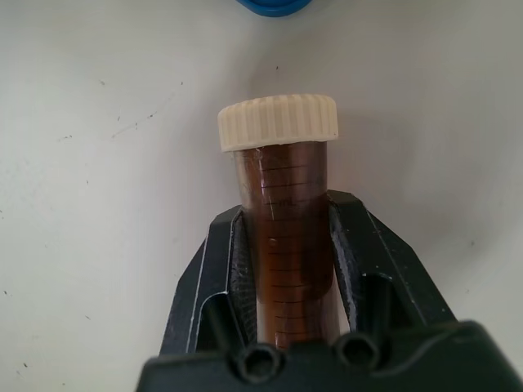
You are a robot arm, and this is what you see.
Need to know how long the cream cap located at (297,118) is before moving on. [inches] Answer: About 1.3in
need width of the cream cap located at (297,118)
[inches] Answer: About 0.5in
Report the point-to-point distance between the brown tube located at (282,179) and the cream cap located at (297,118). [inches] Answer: About 0.6in
